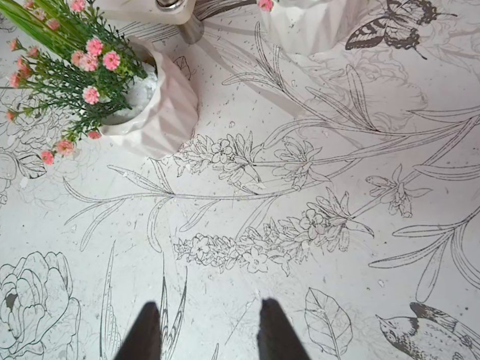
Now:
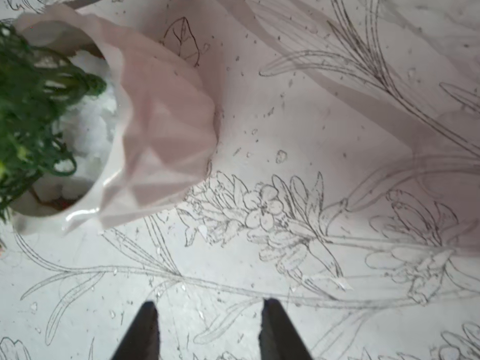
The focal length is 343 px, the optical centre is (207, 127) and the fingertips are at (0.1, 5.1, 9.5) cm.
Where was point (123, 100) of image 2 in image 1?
[160, 74]
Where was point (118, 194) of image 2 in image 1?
[154, 117]
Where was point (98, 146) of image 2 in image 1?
[142, 102]
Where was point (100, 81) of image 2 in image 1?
[145, 72]
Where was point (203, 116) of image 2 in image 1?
[193, 101]
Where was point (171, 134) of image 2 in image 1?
[179, 98]
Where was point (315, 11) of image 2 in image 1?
[250, 54]
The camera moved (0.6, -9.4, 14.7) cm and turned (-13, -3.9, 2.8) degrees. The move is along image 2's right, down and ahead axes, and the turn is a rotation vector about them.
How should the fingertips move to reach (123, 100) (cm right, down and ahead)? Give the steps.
Match in image 1: (160, 74)
Lens distortion: small
With the camera's turn undone = (160, 74) rotated by (13, 3.9, -2.8) degrees = (177, -7)
Disparity in y = -7 - 100 = -107 px
Pixels from centre = -7 - 127 = -134 px
Depth = (focal length * move down - pixels from centre * move ahead) / disparity = (343 * (-9.4) - (-134) * 14.7) / (-107) = (-3224.2 - (-1969.8)) / (-107) = -1254.4 / (-107) = 11.7 cm
Right of the camera = (x - centre x) * depth / focal length = (123 - 207) * 11.7 / 343 = -2.9 cm
Down from the camera = (y - centre y) * depth / focal length = (100 - 127) * 11.7 / 343 = -0.9 cm
From the fingertips = (right, down, depth) - fingertips = (-2.9, -0.9, 11.7) - (0.1, 5.1, 9.5) = (-3.0, -6.0, 2.2) cm
Between the fingers? no
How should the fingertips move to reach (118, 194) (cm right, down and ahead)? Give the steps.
Match in image 1: (154, 117)
Lens distortion: small
With the camera's turn undone = (154, 117) rotated by (13, 3.9, -2.8) degrees = (174, 40)
Disparity in y = 40 - 194 = -154 px
Pixels from centre = 40 - 127 = -87 px
Depth = (focal length * move down - pixels from centre * move ahead) / disparity = (343 * (-9.4) - (-87) * 14.7) / (-154) = (-3224.2 - (-1278.9)) / (-154) = -1945.3 / (-154) = 12.6 cm
Right of the camera: about -3.3 cm
Down from the camera: about 2.3 cm
From the fingertips = (right, down, depth) - fingertips = (-3.3, 2.3, 12.6) - (0.1, 5.1, 9.5) = (-3.4, -2.8, 3.1) cm
Between the fingers? no
